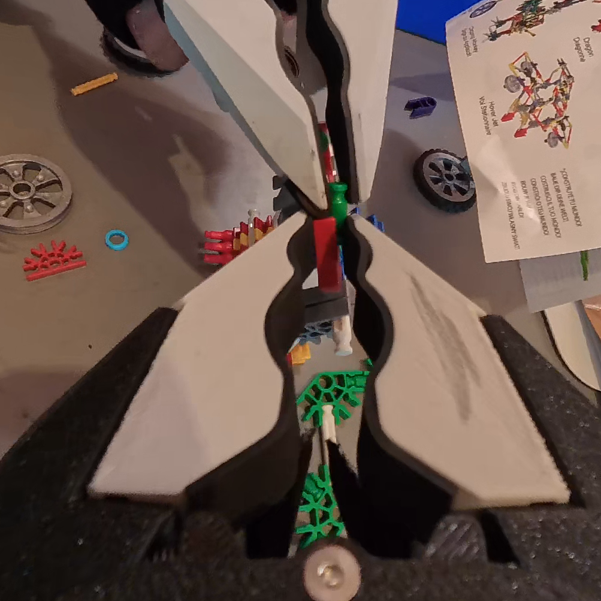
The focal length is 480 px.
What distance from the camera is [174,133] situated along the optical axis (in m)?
0.259

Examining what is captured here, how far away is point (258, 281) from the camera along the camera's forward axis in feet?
0.339

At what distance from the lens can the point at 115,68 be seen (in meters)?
0.264

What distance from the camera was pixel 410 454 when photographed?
0.069 metres

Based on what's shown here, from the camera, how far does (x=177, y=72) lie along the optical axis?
0.907ft

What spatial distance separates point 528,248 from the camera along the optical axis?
6.79 inches

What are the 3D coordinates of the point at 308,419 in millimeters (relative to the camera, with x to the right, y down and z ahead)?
(5, 51, 219)

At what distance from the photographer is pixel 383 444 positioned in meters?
0.071

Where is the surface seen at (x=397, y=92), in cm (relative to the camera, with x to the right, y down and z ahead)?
(7.0, -14.9, 32.8)

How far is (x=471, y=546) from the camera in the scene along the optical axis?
0.058 meters

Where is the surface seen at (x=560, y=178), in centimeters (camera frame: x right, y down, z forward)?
(10.1, -4.8, 17.6)

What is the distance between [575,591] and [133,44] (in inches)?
6.61

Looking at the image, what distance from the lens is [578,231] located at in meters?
0.167
